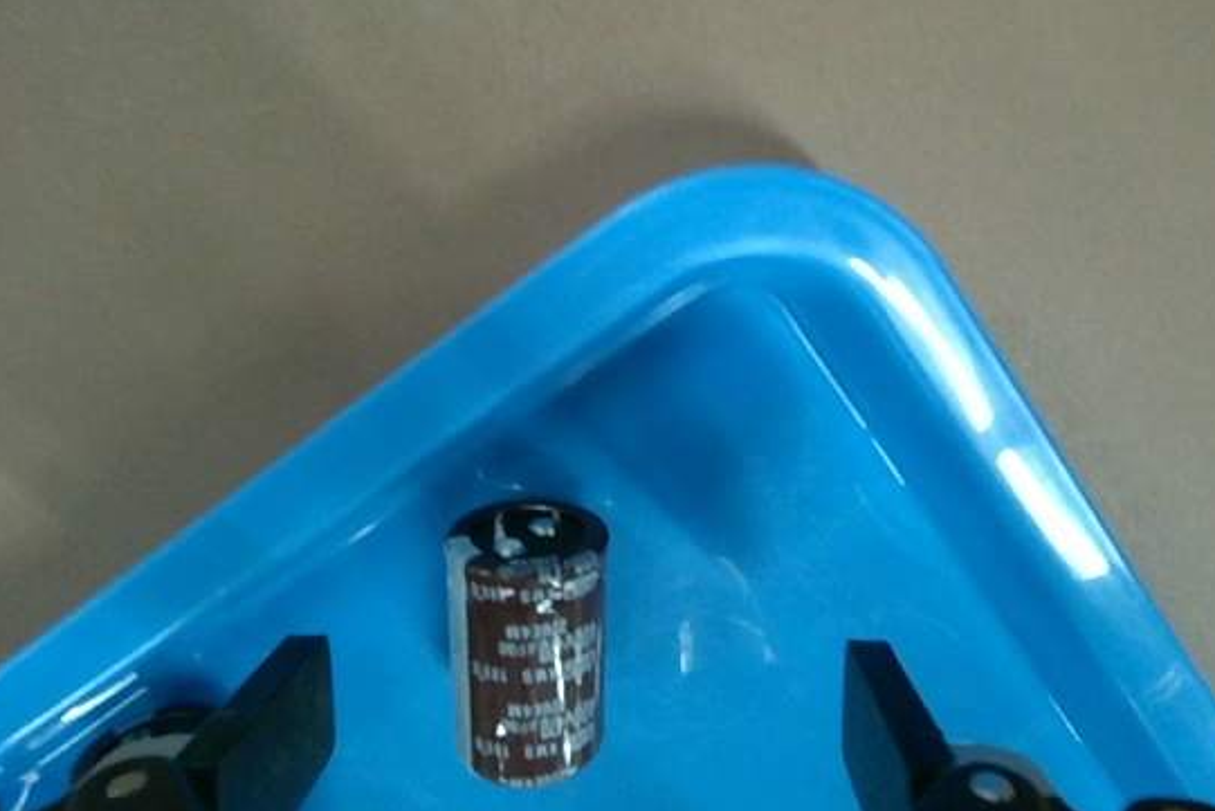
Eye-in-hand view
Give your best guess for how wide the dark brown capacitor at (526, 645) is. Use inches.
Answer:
1.1 in
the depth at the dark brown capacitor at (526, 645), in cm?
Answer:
15.1 cm
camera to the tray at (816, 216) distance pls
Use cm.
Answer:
13.1 cm
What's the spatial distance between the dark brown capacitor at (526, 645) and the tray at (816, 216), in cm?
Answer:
8.7 cm
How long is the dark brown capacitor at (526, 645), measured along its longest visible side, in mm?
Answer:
52 mm
